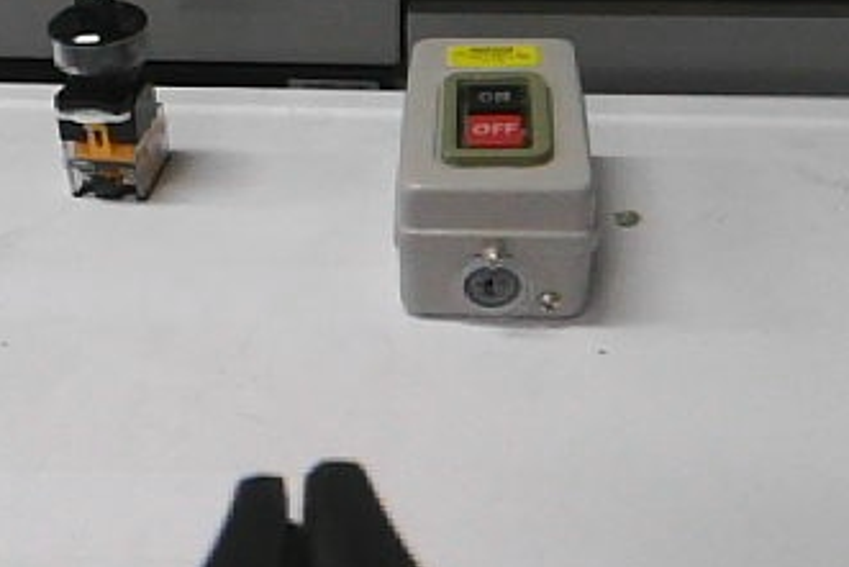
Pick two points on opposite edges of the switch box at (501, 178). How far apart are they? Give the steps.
Real size ≈ 5.5 cm
Endpoints: (398, 178), (591, 178)
Size in the image = 591 - 398 = 193 px
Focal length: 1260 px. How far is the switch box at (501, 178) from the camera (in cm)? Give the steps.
Depth = focal length × real size / size in the image = 1260 × 5.5 / 193 = 35.9 cm
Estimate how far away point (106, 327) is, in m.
0.400
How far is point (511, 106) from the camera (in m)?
0.394
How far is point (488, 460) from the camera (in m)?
0.340
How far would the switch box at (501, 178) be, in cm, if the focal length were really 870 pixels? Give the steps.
Depth = focal length × real size / size in the image = 870 × 5.5 / 193 = 24.8 cm
